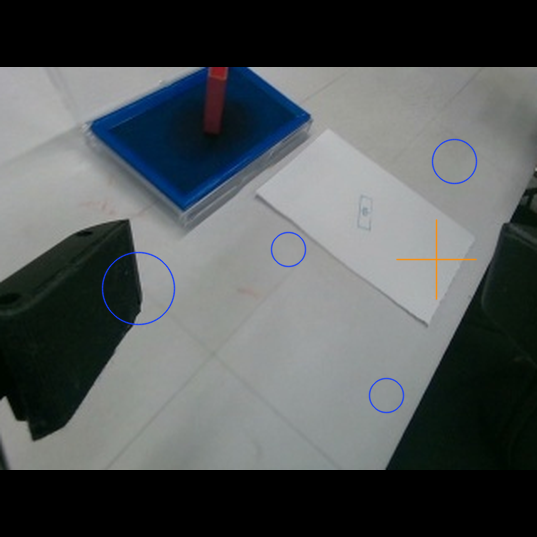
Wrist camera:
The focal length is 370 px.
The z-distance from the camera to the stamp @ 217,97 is 22.2 cm.
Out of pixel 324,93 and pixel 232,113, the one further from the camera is pixel 324,93.
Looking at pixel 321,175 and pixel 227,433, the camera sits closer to pixel 227,433.
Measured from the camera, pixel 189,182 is 22.5 cm away.
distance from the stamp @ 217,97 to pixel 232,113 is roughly 4.2 cm
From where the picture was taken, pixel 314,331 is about 21.3 cm away.
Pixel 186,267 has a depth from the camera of 21.5 cm.
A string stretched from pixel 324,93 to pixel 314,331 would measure 22.2 cm.
